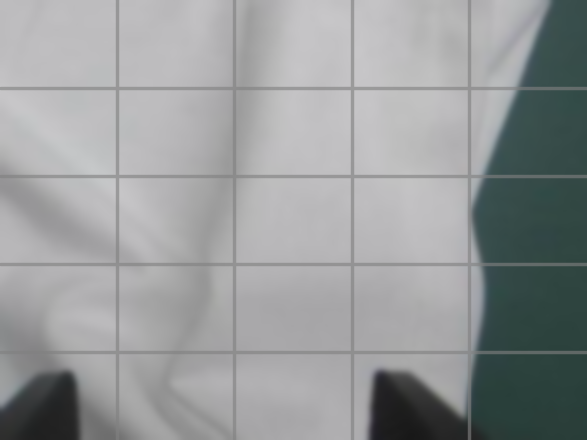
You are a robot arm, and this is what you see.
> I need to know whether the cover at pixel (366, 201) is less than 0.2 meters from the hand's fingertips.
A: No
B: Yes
B: Yes
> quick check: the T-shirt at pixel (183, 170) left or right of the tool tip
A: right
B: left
B: left
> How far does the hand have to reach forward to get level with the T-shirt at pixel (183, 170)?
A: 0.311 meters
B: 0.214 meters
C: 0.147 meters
C: 0.147 meters
